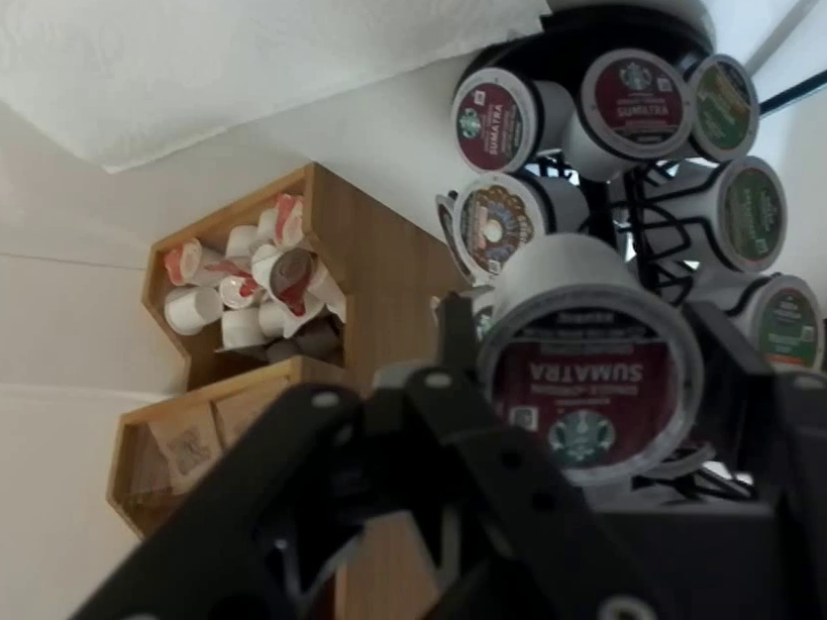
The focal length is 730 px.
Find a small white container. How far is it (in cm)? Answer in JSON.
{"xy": [510, 108], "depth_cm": 32.8}
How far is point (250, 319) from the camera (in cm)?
52.0
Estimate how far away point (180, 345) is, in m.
0.527
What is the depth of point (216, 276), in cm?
51.5
